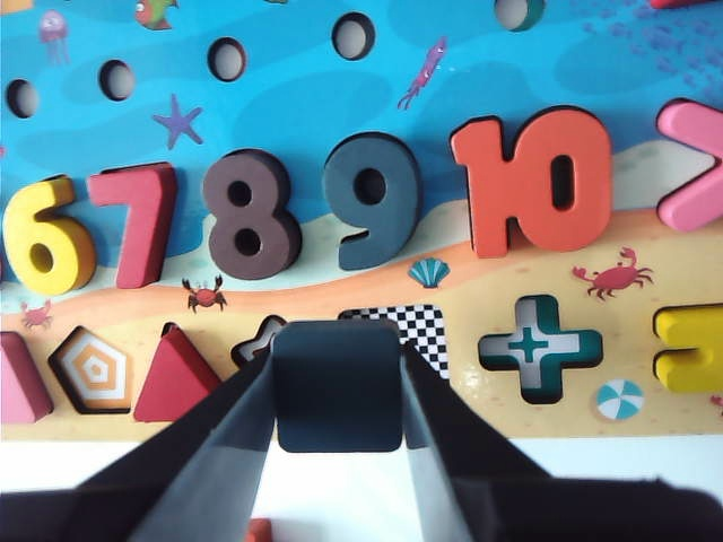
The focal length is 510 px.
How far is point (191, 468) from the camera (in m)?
0.068
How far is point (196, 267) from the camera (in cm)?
17.3
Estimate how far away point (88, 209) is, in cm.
17.5
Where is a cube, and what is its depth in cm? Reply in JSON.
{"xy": [338, 384], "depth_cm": 11.7}
